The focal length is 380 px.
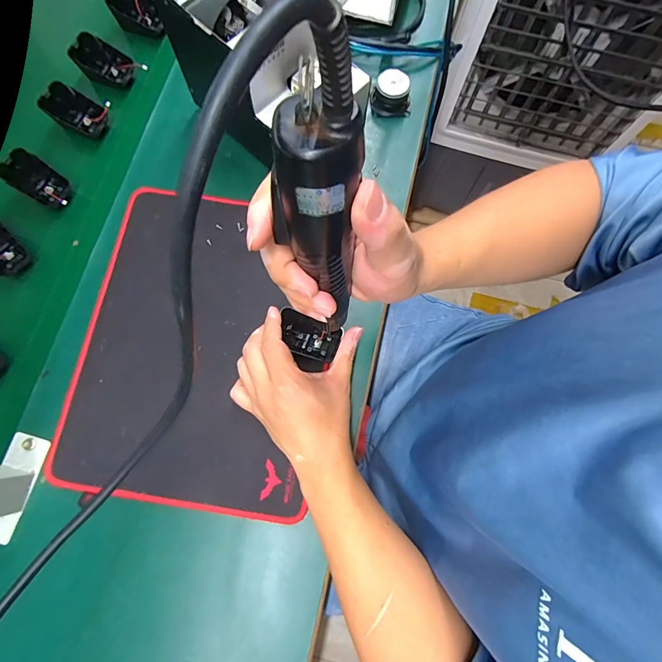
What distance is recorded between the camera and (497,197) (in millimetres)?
317

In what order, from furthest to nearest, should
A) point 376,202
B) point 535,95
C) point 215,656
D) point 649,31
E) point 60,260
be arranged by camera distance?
point 535,95 → point 649,31 → point 60,260 → point 215,656 → point 376,202

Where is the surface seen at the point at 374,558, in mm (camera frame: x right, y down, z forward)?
(37, 194, 325)

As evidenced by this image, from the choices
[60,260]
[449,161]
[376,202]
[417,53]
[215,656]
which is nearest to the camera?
[376,202]

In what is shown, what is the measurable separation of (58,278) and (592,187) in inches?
21.76

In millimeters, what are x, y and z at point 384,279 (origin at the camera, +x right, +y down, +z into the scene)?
(32, -31, 230)

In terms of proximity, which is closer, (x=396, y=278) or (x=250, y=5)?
(x=396, y=278)

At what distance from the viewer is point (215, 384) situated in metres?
0.404

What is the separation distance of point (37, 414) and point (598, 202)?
56.6 cm

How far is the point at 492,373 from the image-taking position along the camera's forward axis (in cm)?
34.2

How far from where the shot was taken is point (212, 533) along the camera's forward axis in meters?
0.376

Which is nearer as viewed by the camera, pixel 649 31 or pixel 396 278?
pixel 396 278

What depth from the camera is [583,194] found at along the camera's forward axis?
1.034 feet

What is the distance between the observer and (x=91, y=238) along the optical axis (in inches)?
17.74

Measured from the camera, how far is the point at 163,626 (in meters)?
0.360

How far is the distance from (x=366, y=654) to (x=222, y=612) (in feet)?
0.467

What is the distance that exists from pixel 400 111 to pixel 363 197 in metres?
0.397

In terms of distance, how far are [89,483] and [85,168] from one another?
372mm

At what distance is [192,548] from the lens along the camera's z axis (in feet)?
1.227

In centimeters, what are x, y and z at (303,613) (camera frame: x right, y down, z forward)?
(-2.6, 26.7, 36.0)

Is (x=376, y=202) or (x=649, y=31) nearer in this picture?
(x=376, y=202)

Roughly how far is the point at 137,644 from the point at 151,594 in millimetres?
41

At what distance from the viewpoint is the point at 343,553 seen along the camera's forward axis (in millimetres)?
332
